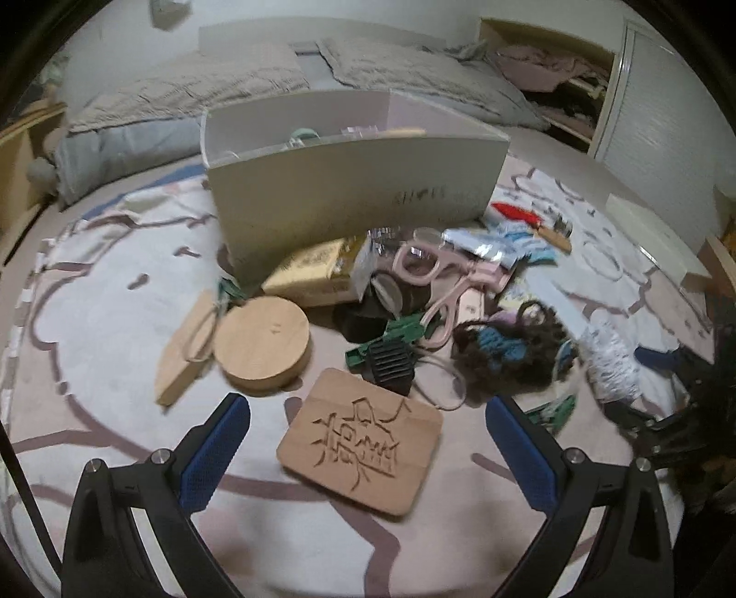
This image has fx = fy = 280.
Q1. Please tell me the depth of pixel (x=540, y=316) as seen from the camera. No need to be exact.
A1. The depth is 17 centimetres.

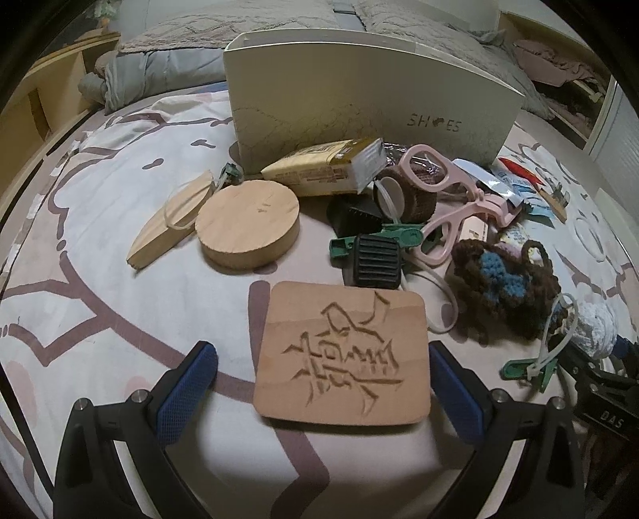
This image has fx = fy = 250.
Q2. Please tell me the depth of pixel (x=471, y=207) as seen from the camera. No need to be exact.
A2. The depth is 14 centimetres.

